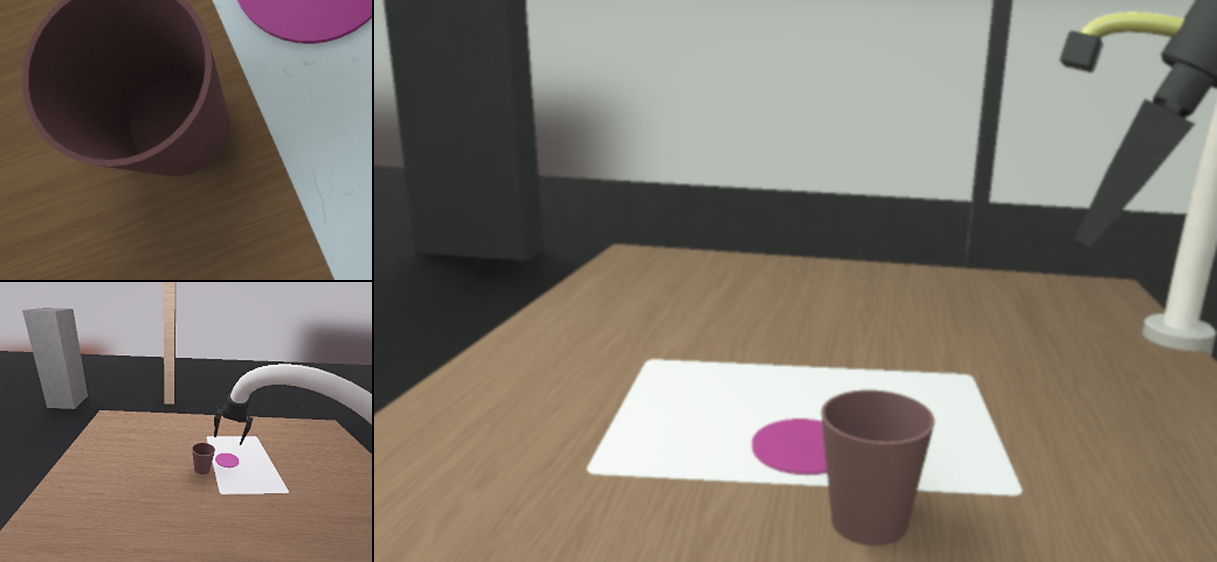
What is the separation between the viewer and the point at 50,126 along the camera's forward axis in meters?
0.314

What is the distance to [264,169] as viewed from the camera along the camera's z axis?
14.75 inches

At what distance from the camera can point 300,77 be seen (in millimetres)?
381

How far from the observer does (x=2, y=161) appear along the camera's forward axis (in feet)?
1.386

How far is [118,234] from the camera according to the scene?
0.390 meters

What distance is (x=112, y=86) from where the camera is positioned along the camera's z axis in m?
0.377
